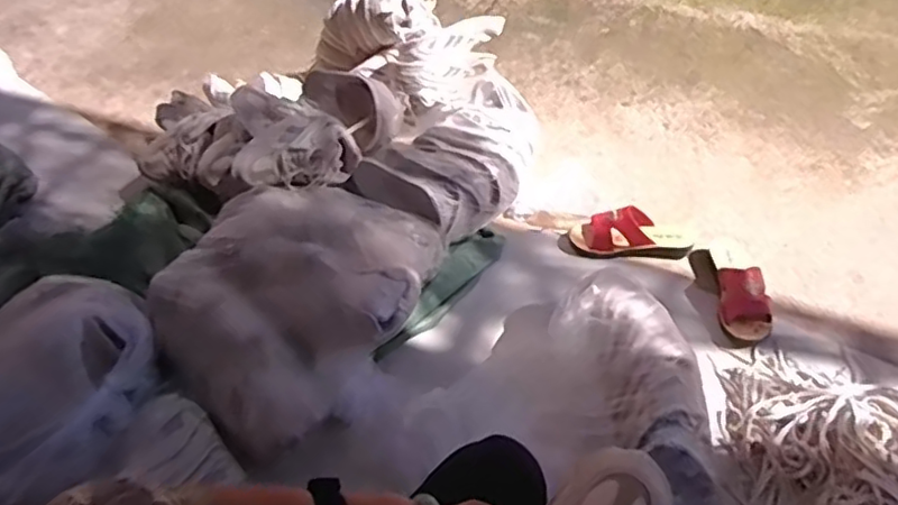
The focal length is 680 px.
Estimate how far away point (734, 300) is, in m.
1.192
